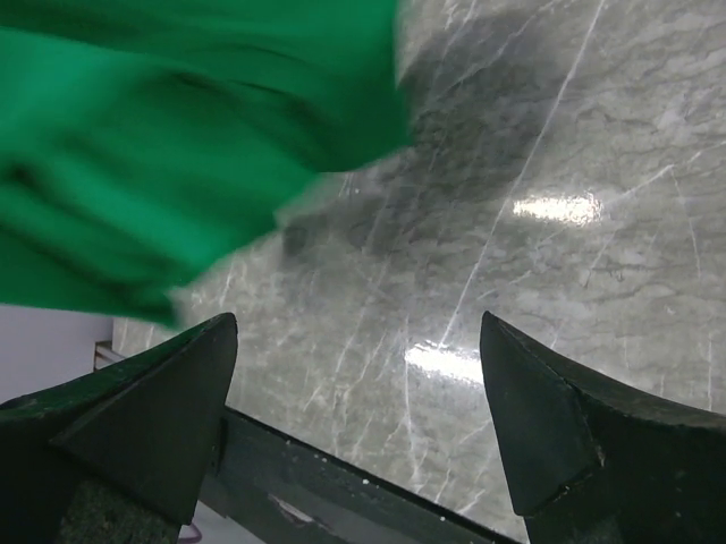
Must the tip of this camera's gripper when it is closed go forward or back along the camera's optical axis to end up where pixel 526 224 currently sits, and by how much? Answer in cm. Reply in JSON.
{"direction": "forward", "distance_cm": 16.9}

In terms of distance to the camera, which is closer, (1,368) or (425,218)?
(425,218)

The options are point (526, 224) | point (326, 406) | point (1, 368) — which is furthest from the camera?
point (1, 368)

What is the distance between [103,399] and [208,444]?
51mm

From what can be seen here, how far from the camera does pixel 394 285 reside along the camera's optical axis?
1.273 ft

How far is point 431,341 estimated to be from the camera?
1.193 ft

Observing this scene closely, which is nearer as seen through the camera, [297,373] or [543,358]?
[543,358]

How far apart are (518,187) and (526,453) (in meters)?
0.252

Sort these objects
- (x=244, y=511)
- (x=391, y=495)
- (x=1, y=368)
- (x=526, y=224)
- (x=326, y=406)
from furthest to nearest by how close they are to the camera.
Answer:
(x=1, y=368)
(x=244, y=511)
(x=326, y=406)
(x=391, y=495)
(x=526, y=224)

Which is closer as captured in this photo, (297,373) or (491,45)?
(491,45)

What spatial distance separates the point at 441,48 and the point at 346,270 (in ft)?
0.685

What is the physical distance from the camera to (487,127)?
1.111ft

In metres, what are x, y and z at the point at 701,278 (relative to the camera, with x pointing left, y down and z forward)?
(-0.190, 0.005, 0.254)

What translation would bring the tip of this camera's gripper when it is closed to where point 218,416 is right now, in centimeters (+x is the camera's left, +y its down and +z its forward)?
(4.1, 2.5, -1.7)

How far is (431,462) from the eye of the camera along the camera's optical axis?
361mm

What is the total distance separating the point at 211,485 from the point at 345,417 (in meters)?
0.249

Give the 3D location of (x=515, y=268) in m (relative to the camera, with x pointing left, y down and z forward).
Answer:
(-0.104, -0.001, 0.323)

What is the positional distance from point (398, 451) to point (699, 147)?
30.9 centimetres

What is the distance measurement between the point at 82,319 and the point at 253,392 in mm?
442

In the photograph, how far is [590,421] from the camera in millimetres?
73

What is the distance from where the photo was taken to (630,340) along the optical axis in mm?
276

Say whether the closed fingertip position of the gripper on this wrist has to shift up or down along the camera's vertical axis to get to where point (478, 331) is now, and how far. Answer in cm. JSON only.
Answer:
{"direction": "down", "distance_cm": 2.9}

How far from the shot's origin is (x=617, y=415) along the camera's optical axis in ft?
0.224

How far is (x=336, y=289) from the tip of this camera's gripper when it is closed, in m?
0.282

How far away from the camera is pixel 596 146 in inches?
11.44

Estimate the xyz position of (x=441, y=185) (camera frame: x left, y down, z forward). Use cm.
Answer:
(-5.6, -6.9, 36.2)

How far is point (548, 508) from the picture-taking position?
9.1cm
